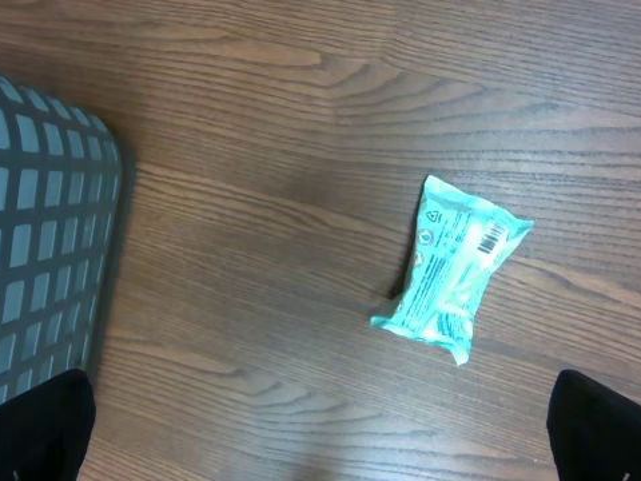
Measured from the camera, the farther of the spot at pixel column 446, row 251 and the spot at pixel column 142, row 185 is the spot at pixel column 142, row 185.
The z-distance from the camera to the spot at pixel column 375, row 346 is 37.5 centimetres.
From the viewpoint of this photo, the spot at pixel column 333, row 170 is 36.5 centimetres away.
The camera sees the spot at pixel column 496, row 452 at a depth of 36.7 centimetres.
